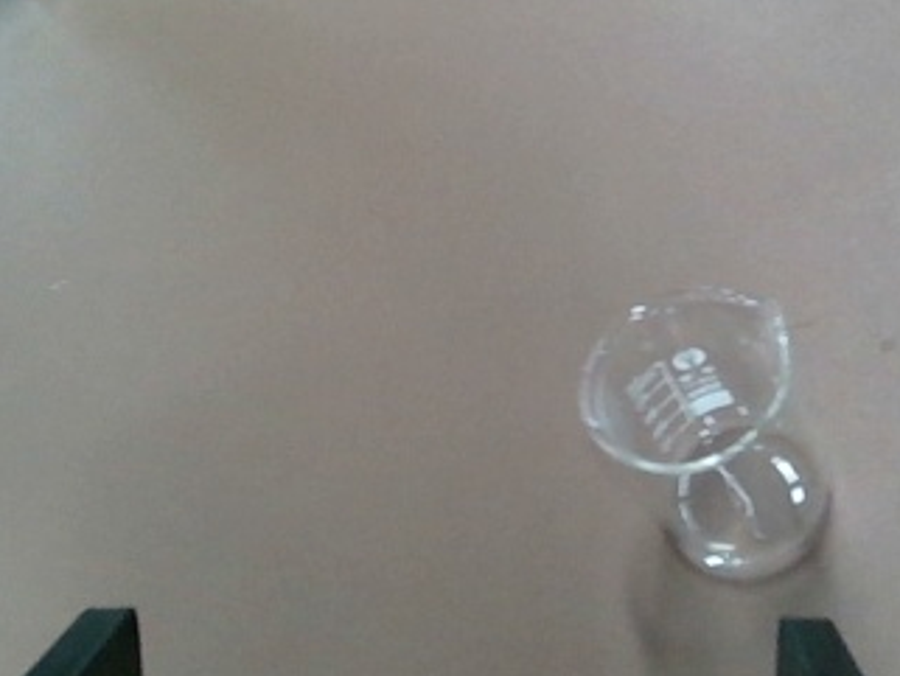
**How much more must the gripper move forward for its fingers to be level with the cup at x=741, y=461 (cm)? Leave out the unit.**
12

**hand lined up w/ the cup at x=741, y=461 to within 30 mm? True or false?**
False.

